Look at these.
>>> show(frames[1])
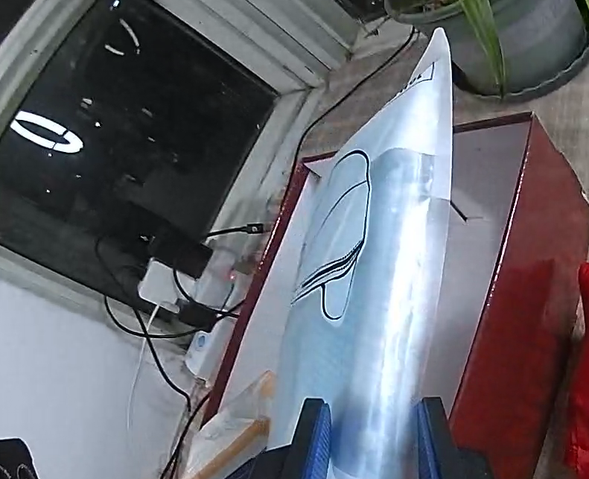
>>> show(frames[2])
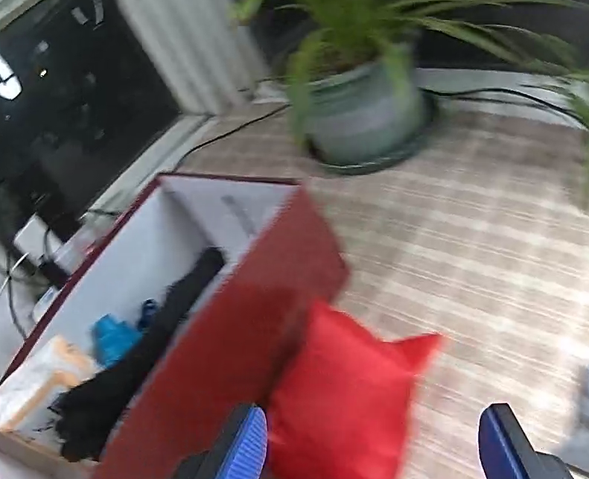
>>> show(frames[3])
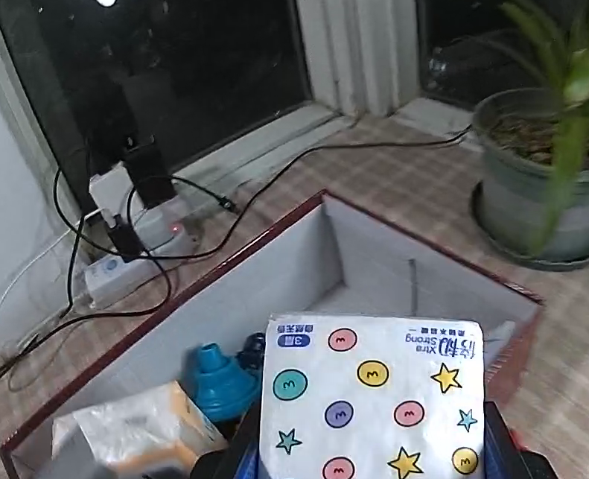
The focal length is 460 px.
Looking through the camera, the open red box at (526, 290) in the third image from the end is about 19 cm away.
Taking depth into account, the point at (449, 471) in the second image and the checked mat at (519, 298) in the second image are 13 cm apart.
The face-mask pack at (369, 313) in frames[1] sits 12 cm from the camera.
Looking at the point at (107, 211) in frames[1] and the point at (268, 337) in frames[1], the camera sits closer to the point at (268, 337) in frames[1].
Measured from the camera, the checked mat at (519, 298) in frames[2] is 29 cm away.
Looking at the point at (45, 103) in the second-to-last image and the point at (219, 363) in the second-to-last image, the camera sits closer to the point at (219, 363) in the second-to-last image.
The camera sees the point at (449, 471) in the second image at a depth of 23 cm.
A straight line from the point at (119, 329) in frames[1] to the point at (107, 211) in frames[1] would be 14 cm long.
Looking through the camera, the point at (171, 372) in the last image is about 32 cm away.
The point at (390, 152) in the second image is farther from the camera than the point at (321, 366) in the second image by 18 cm.
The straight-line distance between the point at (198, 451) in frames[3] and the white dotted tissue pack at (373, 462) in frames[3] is 17 cm.
